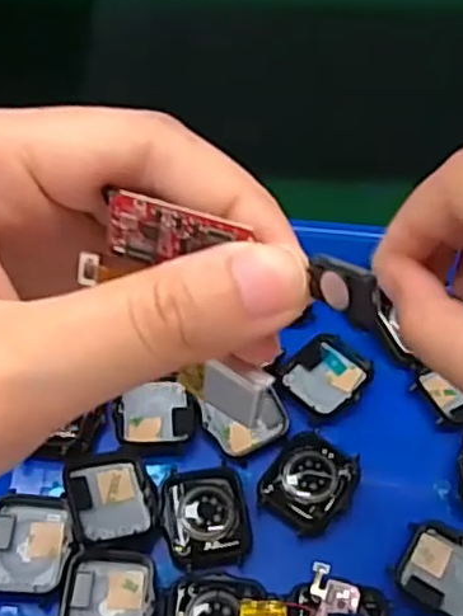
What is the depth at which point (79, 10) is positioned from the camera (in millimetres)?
1161

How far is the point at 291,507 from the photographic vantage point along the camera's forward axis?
0.334 m

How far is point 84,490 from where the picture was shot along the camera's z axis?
12.93 inches

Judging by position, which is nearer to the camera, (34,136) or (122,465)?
(34,136)

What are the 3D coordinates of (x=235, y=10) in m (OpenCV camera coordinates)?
(0.009, -0.541, 1.375)

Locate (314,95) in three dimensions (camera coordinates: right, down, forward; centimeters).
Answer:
(17.3, -43.9, 155.8)

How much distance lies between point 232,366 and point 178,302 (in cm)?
2.9

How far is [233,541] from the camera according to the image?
0.322m

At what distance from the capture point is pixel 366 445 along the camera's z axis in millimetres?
351

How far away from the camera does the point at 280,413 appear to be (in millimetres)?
360

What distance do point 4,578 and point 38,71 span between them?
3.399ft

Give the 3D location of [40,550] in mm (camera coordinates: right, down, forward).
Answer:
(-83, 105, 325)

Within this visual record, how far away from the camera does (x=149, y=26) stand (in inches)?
51.33

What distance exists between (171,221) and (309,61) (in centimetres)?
147.3

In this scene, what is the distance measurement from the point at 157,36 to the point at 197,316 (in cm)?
130.4

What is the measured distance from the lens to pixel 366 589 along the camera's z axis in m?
0.310

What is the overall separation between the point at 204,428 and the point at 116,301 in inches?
9.20

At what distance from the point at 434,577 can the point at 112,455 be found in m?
0.151

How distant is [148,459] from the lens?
1.127ft
